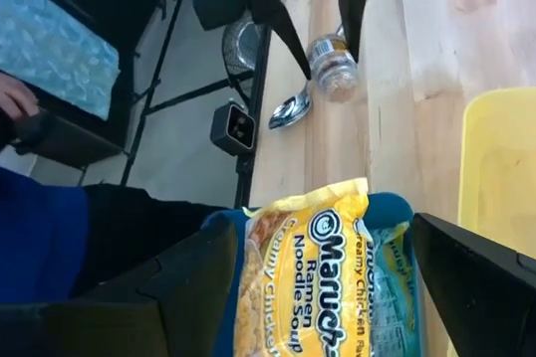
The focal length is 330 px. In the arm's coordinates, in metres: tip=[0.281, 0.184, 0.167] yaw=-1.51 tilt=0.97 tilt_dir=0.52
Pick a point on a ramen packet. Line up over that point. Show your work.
Ramen packet: pixel (305, 270)
Going straight down, the gripper lands at: (442, 292)
Error right in the image ≈ -0.058 m
Error up in the image ≈ 0.006 m
Image right, in the arm's axes = (cos(yaw), sin(yaw)) = (cos(-1.51), sin(-1.51)) = (0.061, -0.998)
Image up, in the arm's axes = (-sin(yaw), cos(yaw)) = (0.998, 0.061)
Move = error right · image right + error up · image up = -0.058 · (0.061, -0.998) + 0.006 · (0.998, 0.061) = (0.002, 0.058) m
New position = tip + move = (0.281, 0.184) + (0.002, 0.058) = (0.283, 0.242) m
Length of the move = √(0.002² + 0.058²) = 0.058 m
Lined up before the move (within 0.02 m)? 0.058 ≥ 0.02, so no
